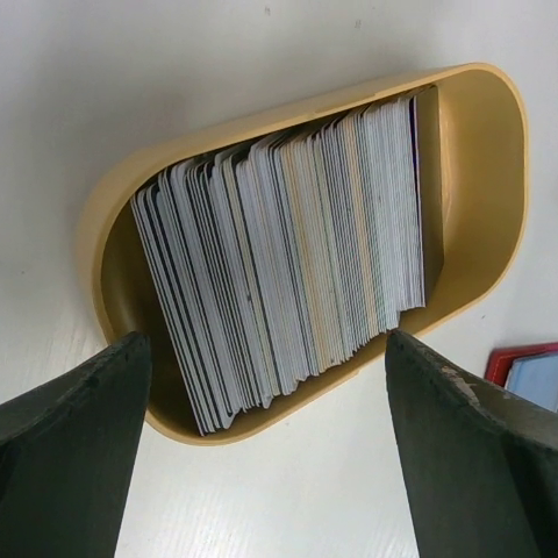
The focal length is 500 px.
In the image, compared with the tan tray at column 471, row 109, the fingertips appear lower.
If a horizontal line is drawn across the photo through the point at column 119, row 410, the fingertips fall above it.
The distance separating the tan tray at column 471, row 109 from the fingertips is 5.9 inches.
